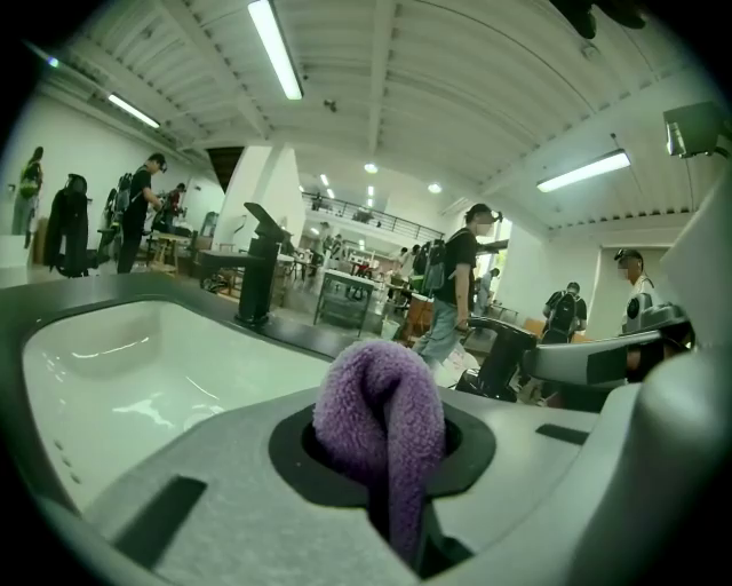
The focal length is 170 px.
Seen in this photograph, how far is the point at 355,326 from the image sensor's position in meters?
2.67

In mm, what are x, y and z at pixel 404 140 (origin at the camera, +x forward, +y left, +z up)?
(2027, -444, 2246)

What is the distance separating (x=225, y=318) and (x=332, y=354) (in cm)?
20.9

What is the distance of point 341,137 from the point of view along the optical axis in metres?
2.20

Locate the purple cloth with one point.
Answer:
(383,411)

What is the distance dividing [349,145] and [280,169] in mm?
1281

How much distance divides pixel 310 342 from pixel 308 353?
0.03 metres

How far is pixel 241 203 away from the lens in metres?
2.69

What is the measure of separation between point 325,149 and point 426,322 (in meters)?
3.17

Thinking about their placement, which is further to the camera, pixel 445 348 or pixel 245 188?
pixel 245 188

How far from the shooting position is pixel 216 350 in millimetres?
183

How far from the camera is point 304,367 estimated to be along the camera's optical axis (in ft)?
0.74

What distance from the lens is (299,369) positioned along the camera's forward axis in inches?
8.58

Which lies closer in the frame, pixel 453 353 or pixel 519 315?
pixel 453 353

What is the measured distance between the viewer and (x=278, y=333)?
0.938 feet

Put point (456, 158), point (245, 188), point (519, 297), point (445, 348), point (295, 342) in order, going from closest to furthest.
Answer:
point (295, 342), point (445, 348), point (456, 158), point (245, 188), point (519, 297)

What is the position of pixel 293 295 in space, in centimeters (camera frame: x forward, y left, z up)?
(255.8, 125.6, -3.9)

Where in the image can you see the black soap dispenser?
(503, 357)

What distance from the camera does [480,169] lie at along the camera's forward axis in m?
2.08
